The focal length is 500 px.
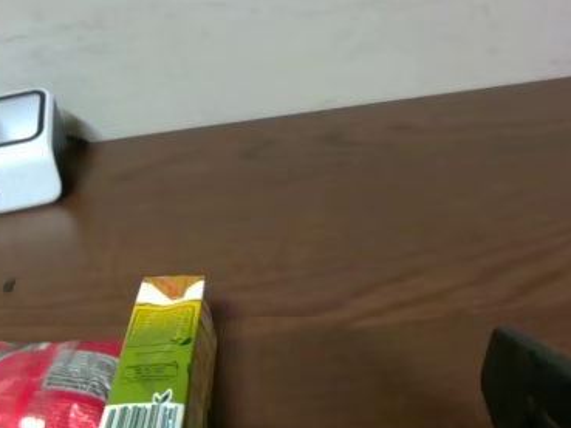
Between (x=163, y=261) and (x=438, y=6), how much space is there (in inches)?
16.21

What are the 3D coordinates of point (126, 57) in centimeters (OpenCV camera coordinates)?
(-18.4, -18.0, 55.4)

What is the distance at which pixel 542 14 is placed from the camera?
1.919 feet

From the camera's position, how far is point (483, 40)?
0.593 meters

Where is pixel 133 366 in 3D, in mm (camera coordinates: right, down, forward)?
(-74, 74, 238)

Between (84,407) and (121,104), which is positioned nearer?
(84,407)

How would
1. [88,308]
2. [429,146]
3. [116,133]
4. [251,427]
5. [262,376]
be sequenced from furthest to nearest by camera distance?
[116,133]
[429,146]
[88,308]
[262,376]
[251,427]

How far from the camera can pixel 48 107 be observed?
1.635ft

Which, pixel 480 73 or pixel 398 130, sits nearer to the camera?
pixel 398 130

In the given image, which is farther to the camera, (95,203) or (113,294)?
(95,203)

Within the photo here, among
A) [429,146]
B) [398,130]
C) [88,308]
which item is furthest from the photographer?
[398,130]

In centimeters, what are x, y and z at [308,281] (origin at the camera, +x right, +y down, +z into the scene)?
(1.5, 4.8, 36.4)

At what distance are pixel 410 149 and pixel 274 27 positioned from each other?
0.202 meters

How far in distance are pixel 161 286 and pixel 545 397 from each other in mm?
234

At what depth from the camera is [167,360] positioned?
23.9cm

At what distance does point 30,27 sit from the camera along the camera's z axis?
522 mm

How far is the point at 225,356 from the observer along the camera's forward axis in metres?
0.313

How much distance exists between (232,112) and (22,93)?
9.48 inches

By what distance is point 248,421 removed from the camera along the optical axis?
27.5 centimetres

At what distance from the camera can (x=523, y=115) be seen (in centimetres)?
55.7

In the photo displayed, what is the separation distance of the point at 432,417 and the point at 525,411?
0.200 m

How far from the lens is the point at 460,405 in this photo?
10.90 inches

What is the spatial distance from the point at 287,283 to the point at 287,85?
0.306 meters
